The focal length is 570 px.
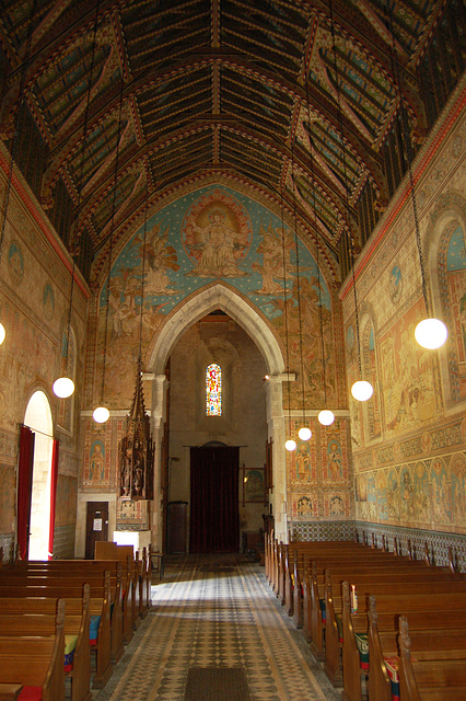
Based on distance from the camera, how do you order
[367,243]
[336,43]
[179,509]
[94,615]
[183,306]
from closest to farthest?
[94,615]
[336,43]
[367,243]
[183,306]
[179,509]

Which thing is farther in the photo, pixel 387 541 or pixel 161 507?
pixel 161 507

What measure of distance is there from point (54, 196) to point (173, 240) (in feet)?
16.2

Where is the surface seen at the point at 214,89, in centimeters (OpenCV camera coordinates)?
(-48, -689, 1497)

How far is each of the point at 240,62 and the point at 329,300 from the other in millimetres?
7477

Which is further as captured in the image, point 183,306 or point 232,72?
point 183,306

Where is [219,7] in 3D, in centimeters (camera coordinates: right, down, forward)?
(-30, -748, 1235)

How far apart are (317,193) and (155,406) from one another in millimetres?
7816

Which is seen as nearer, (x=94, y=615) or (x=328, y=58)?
(x=94, y=615)

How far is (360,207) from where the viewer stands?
14.9 metres

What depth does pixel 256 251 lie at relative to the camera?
18125 mm

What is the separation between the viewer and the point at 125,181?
1633cm

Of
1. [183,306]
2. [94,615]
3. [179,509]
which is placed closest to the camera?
[94,615]

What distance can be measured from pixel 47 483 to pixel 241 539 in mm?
12898

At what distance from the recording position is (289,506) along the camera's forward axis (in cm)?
1645

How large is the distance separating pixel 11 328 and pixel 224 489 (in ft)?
51.9

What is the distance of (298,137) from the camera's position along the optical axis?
49.1ft

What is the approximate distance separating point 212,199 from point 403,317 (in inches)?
352

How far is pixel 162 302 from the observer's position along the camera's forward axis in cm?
1767

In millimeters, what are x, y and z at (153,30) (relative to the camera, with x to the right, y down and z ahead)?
(-1706, -6885, 12188)

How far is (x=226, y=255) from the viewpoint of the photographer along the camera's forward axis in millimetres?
18078

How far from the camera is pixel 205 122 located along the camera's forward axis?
15.6 m

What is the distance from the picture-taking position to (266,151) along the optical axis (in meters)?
16.7
